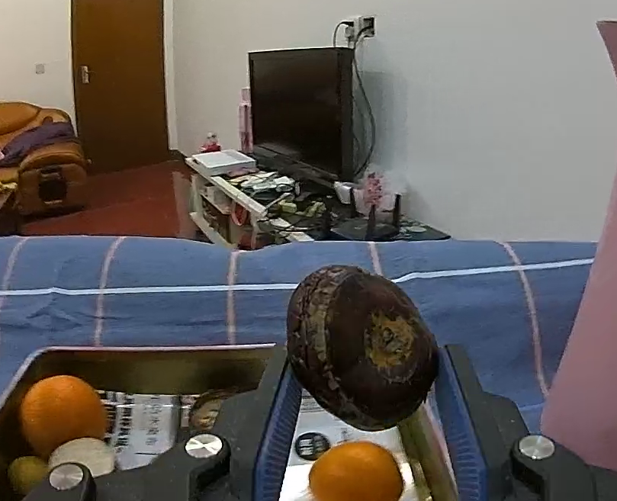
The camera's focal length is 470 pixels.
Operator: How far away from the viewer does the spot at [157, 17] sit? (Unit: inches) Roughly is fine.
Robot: 151
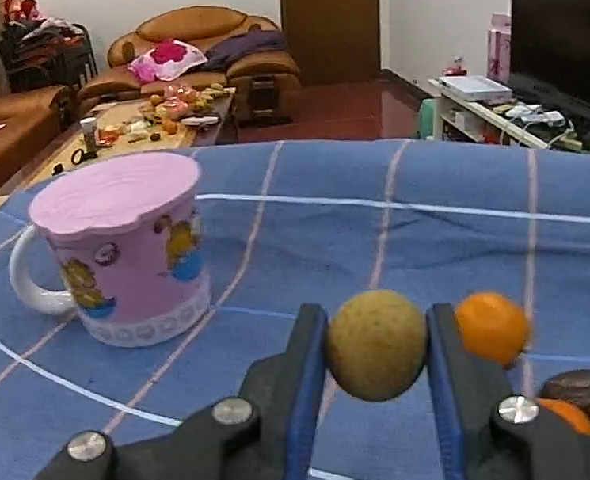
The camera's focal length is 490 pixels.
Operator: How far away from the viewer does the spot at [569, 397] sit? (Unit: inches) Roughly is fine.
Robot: 7
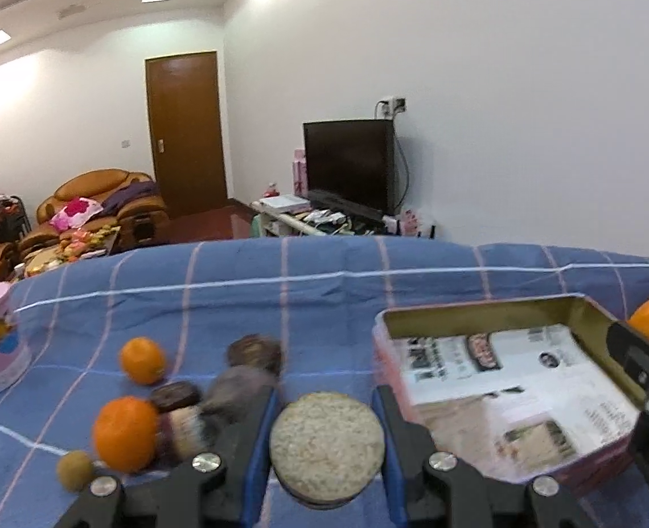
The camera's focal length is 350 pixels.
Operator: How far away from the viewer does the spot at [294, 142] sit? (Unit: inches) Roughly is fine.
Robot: 101
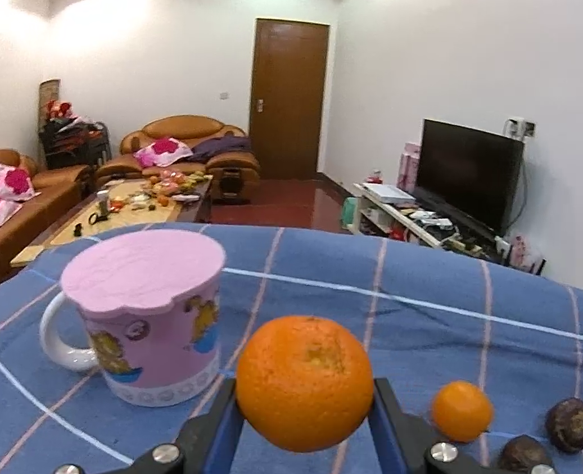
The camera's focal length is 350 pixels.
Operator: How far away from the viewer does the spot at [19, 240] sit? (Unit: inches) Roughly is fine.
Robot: 66
